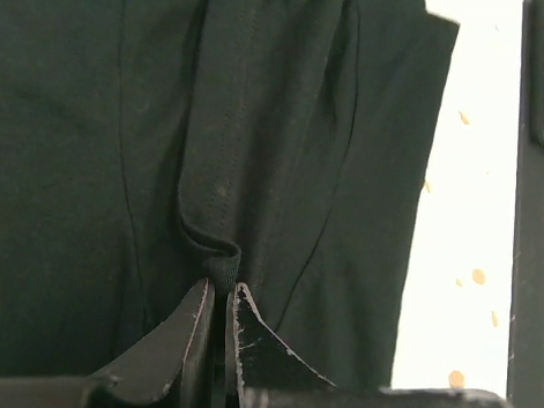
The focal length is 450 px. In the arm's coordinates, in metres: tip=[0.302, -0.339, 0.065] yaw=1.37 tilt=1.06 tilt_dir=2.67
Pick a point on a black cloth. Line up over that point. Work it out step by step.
Black cloth: at (150, 113)
Spot straight below the gripper: (171, 289)
Gap right in the picture: about -0.010 m
Gap up in the picture: about 0.082 m
Picture right, in the arm's axes = (cos(yaw), sin(yaw)) = (cos(1.37), sin(1.37)) = (0.199, 0.980)
Picture up, in the arm's axes = (-sin(yaw), cos(yaw)) = (-0.980, 0.199)
Move = gap right * picture right + gap up * picture up = -0.010 * (0.199, 0.980) + 0.082 * (-0.980, 0.199) = (-0.082, 0.007) m
Target = tip + move = (0.302, -0.339) + (-0.082, 0.007) = (0.220, -0.332) m
Length of the move = sqrt((-0.082)^2 + 0.007^2) = 0.082 m
Lined up before the move (within 0.02 m)? 0.082 >= 0.02, so no
